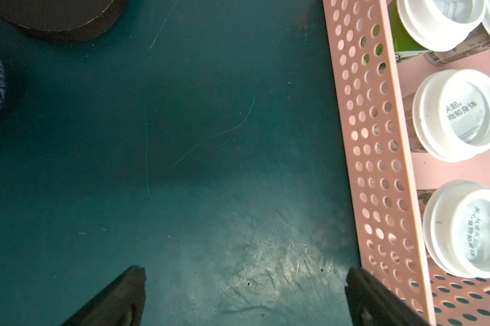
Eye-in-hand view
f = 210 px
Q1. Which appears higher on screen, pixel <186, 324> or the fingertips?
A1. the fingertips

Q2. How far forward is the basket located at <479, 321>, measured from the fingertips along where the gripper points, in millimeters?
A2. ~31 millimeters

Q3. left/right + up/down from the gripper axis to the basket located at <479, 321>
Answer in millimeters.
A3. 181 millimeters to the right, then 90 millimeters down

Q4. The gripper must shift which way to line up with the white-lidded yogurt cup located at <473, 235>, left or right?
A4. right

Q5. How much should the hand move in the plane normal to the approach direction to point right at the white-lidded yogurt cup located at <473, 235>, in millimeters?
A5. 177 millimeters to the right, then 35 millimeters down

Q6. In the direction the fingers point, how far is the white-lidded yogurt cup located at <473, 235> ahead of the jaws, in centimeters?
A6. ~6.0 centimeters

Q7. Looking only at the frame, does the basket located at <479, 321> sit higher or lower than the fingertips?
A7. lower

